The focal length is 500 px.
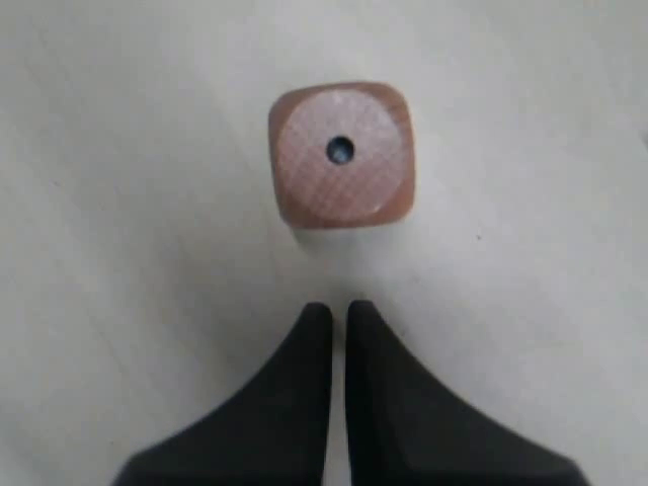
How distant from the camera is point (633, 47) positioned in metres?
0.128

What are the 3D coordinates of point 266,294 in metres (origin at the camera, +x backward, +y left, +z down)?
(-0.132, 0.015, 0.019)

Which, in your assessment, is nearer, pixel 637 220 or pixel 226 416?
pixel 226 416

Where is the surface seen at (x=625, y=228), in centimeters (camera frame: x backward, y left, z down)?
(-13.0, -7.8, 0.1)

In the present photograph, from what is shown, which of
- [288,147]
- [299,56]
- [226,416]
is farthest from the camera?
[299,56]

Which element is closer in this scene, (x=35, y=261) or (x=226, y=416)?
(x=226, y=416)

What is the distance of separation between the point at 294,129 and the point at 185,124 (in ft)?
0.133

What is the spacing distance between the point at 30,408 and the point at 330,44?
124 millimetres

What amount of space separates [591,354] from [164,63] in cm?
13.5

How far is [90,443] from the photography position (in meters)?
0.135

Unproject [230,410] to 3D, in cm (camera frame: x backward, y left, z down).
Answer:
(-6.9, 1.3, 2.6)

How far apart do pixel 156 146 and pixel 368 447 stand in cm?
9.1

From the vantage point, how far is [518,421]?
134mm

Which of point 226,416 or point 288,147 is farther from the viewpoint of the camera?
point 288,147

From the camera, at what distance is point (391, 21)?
0.128 metres

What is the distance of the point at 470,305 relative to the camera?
0.132 meters

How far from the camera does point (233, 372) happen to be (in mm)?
133

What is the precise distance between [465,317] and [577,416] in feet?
0.130

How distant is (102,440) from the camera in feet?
0.442

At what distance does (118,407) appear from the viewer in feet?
0.440

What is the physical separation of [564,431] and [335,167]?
9.6cm

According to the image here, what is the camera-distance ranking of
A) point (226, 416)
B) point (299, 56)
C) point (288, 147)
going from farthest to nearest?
point (299, 56)
point (288, 147)
point (226, 416)

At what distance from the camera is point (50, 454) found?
135mm
